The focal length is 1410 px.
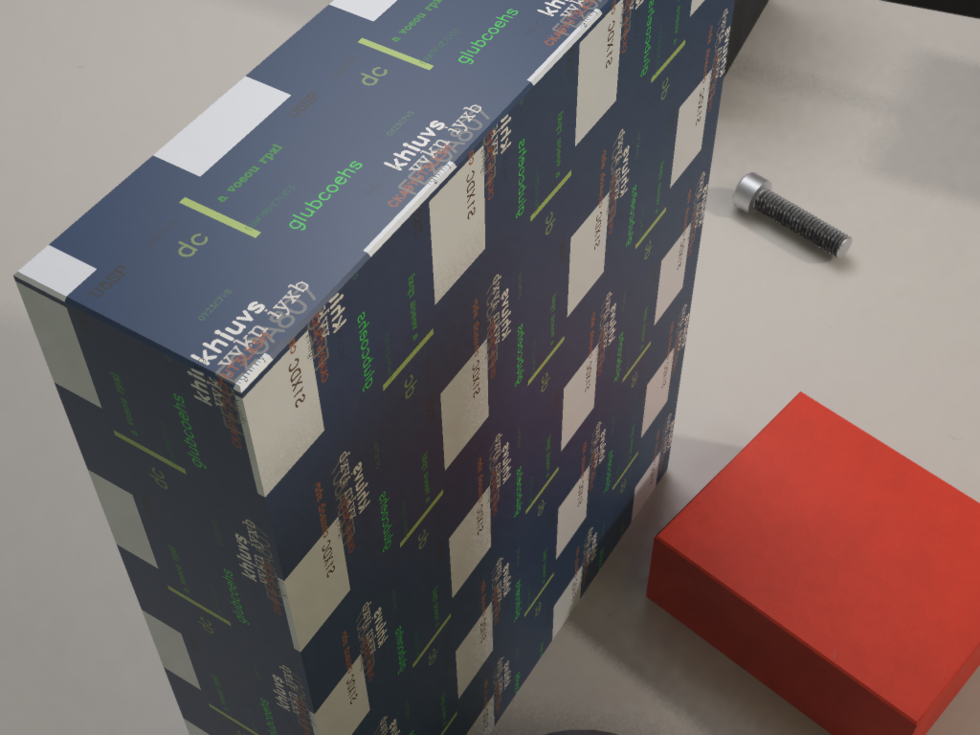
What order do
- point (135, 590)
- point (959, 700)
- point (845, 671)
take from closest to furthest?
point (135, 590), point (845, 671), point (959, 700)

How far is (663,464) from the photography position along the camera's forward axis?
1.896 feet

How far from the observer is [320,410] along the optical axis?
28.8 cm

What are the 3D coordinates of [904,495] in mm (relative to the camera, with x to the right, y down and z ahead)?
(155, 48, 526)

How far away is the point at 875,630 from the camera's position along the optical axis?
49.0 cm

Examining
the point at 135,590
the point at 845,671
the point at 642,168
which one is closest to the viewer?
the point at 135,590

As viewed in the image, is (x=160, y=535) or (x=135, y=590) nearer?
(x=160, y=535)

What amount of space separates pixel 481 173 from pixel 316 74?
44 millimetres

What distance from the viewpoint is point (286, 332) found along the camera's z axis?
0.266 meters

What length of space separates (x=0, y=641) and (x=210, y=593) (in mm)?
240

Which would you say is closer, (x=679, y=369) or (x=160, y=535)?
(x=160, y=535)

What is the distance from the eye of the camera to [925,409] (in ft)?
1.993

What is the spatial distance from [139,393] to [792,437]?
0.323 m

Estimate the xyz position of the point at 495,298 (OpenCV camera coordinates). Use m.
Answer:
(0.001, -0.017, 0.345)

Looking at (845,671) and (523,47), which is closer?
(523,47)

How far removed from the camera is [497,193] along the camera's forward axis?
0.320 m

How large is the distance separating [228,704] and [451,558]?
0.240 feet

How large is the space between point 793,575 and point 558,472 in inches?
4.29

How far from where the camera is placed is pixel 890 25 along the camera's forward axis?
78.4cm

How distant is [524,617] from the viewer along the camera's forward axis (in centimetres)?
48.9

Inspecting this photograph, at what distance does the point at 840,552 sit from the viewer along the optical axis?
51.0cm

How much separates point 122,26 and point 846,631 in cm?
52.8

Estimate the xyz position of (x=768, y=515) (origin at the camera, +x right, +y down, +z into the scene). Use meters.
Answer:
(0.103, 0.055, 0.521)
